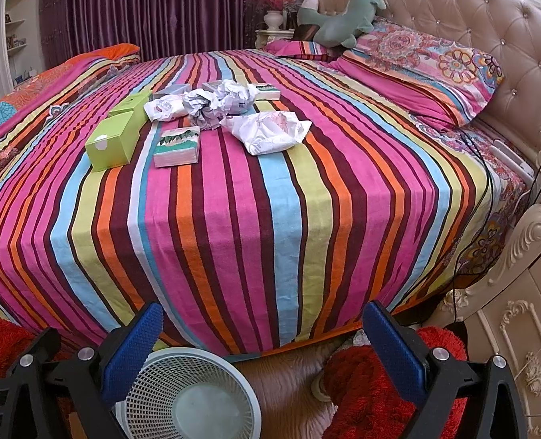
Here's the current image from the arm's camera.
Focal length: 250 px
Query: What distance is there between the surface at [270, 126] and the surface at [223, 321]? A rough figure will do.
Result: ~0.27 m
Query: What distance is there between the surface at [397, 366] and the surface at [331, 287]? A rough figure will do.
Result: ~0.27 m
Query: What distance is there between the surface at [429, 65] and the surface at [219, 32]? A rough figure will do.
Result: ~2.64 m
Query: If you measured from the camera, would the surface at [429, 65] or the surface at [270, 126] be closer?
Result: the surface at [270, 126]
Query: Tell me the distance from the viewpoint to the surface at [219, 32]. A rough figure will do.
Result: ~2.20 m
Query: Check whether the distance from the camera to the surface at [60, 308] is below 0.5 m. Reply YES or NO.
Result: YES
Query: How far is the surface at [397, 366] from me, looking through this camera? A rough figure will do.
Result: ~0.07 m
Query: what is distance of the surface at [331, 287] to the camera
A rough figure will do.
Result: ~0.34 m
